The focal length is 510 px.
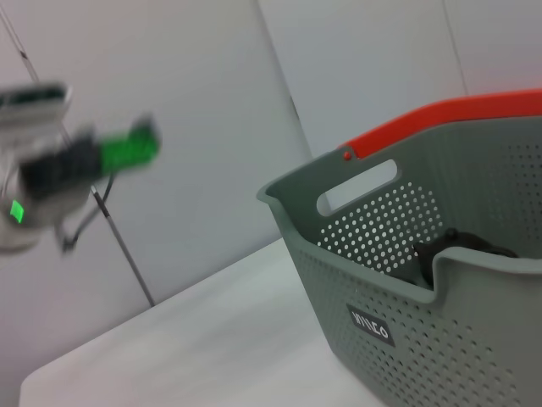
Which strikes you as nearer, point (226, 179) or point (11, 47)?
point (11, 47)

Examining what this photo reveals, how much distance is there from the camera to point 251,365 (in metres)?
0.607

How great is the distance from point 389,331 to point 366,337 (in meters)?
0.051

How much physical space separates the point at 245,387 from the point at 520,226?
35.2 centimetres

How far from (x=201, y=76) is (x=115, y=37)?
14.6 cm

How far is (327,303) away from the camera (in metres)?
0.479

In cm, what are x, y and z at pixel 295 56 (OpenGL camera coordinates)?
(3.3, 24.6, -84.9)

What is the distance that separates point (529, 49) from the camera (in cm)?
49.4

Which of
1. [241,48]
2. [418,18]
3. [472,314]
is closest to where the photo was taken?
[472,314]

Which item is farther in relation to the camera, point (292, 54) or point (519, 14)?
point (292, 54)

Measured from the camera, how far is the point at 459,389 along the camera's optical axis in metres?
0.332

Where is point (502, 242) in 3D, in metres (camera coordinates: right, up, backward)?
(0.262, -0.042, -0.599)

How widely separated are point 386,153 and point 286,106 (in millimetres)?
377

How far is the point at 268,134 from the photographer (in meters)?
0.931

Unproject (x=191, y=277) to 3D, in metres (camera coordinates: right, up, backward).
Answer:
(-0.152, -0.129, -0.923)

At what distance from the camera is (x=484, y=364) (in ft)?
0.968

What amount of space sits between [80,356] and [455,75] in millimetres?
672

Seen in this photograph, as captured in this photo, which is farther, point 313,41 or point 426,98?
point 313,41

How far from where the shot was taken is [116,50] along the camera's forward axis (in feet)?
2.663

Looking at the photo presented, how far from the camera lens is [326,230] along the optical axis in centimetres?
57.5

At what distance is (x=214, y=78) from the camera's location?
0.876m

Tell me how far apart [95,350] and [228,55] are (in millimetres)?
527

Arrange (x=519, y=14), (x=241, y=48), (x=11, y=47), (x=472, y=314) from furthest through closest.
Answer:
(x=241, y=48) > (x=11, y=47) > (x=519, y=14) > (x=472, y=314)
